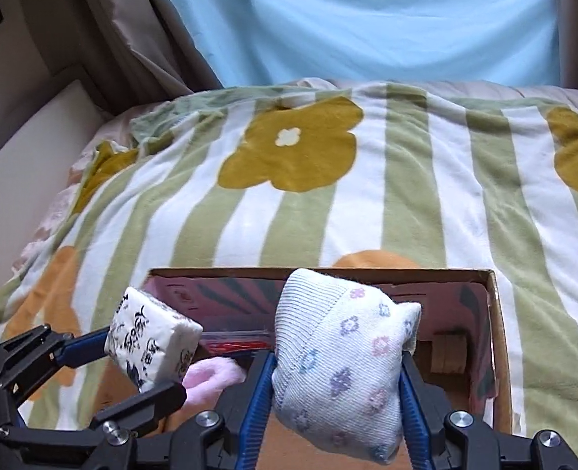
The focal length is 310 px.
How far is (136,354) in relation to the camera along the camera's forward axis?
14.5 centimetres

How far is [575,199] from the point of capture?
28.0cm

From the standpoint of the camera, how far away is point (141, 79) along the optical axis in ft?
2.837

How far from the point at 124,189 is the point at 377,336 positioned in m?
0.564

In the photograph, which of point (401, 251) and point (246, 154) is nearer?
point (401, 251)

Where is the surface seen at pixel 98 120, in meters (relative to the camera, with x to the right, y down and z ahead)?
(-0.639, -0.400, 0.838)

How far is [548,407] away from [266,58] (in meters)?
1.067

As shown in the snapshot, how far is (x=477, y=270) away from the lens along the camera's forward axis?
17.8cm

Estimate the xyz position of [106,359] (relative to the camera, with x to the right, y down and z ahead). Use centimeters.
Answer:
(-26.3, 15.8, 35.4)

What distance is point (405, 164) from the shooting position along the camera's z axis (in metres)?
0.411

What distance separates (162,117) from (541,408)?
0.912 meters

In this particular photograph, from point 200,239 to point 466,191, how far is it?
36.4cm

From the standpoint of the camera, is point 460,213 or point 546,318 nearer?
point 546,318

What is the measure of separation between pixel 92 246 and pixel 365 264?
448 millimetres

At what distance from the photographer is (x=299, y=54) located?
85.7 centimetres

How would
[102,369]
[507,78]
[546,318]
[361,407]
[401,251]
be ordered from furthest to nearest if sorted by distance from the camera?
1. [507,78]
2. [102,369]
3. [401,251]
4. [546,318]
5. [361,407]

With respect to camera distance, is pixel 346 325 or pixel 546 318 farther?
pixel 546 318

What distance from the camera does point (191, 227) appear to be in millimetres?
430

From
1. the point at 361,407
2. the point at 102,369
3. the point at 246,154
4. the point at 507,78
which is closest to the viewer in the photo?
the point at 361,407

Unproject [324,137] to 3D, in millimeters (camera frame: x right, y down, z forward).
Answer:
(56, -164, 498)

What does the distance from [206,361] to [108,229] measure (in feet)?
1.143

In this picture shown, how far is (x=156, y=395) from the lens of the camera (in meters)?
0.128

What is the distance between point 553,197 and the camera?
0.989ft
